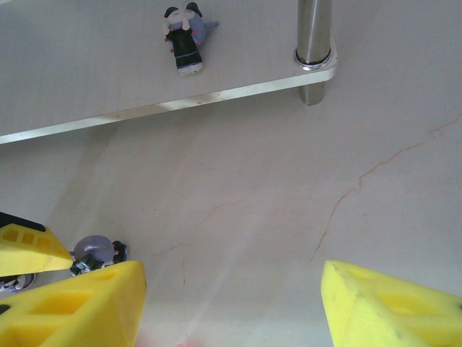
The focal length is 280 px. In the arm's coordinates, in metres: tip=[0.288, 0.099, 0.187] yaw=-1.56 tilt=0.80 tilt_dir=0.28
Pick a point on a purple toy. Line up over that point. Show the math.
Purple toy: pixel (97, 253)
Spot straight below the gripper: (282, 266)
Offset right in the image ≈ -0.164 m
Offset up in the image ≈ 0.010 m
Image right, in the arm's axes = (cos(yaw), sin(yaw)) = (cos(-1.56), sin(-1.56)) = (0.011, -1.000)
Image up, in the arm's axes = (-sin(yaw), cos(yaw)) = (1.000, 0.011)
Move = offset right × image right + offset up × image up = -0.164 × (0.011, -1.000) + 0.010 × (1.000, 0.011) = (0.008, 0.164) m
Goal = tip + move = (0.288, 0.099) + (0.008, 0.164) = (0.296, 0.263) m
Length of the move = √(0.008² + 0.164²) = 0.164 m
Lined up before moving (within 0.02 m)? 0.164 ≥ 0.02, so no
